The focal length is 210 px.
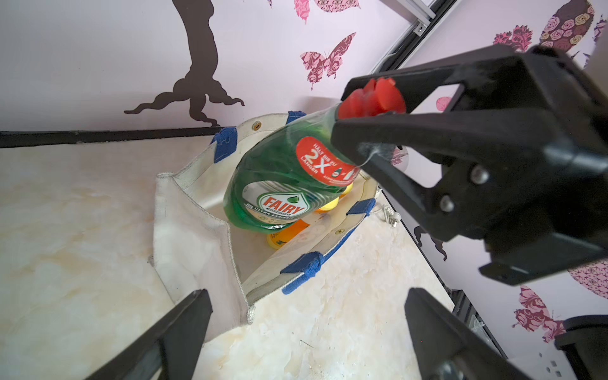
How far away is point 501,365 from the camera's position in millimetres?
54

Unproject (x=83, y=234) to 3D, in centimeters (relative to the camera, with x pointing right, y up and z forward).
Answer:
(-33.2, -7.3, 31.7)

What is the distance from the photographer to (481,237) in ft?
0.35

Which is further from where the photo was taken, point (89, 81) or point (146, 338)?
point (89, 81)

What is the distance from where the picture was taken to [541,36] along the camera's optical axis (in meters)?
0.52

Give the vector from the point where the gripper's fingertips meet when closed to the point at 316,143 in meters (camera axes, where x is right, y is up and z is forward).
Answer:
(0.006, 0.072, 0.030)

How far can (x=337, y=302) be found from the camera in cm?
47.8

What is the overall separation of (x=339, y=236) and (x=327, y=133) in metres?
0.19

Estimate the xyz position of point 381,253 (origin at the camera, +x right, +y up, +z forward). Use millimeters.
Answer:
(223, -198, 633)

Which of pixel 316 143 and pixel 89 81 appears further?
pixel 89 81

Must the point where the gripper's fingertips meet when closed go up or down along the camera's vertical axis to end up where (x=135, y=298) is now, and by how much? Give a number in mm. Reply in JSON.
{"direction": "down", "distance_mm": 109}

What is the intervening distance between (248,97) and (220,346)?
0.52 metres

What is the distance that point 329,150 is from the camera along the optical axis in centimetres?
12.3

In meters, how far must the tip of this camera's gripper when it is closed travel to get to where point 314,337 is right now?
0.40

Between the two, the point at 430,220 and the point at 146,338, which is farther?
the point at 430,220

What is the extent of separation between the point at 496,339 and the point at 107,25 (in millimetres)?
1224

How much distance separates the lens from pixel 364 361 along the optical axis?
44.2 cm

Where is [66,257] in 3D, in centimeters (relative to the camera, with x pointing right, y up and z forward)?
(-33.4, -9.8, 29.6)

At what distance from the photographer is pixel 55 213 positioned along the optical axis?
1.023 feet

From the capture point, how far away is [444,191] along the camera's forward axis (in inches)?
4.18

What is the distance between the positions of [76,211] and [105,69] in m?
0.22

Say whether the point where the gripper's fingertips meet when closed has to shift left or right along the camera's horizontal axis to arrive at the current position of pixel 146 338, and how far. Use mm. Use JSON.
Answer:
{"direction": "left", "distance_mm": 52}

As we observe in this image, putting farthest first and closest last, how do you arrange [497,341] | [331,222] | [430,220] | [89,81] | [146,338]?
[497,341] → [89,81] → [331,222] → [430,220] → [146,338]

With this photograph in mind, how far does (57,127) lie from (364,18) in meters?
0.71

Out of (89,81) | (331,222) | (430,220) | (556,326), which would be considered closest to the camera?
(430,220)

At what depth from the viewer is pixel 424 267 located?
2.319 ft

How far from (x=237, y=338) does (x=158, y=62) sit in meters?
0.48
